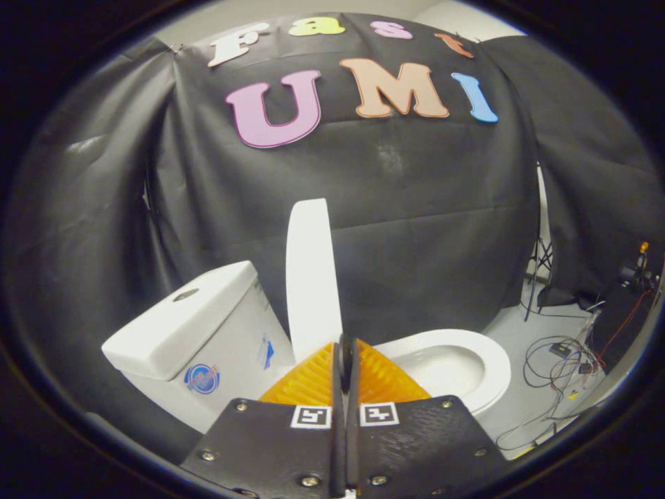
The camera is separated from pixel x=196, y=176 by 64.0 cm.
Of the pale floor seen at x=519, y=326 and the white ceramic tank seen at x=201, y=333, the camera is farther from the pale floor.
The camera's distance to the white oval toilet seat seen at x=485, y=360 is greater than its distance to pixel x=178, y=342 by 17.1 cm.
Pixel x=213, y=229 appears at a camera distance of 69.1 cm.
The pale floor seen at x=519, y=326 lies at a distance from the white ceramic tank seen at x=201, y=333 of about 129.1 cm.
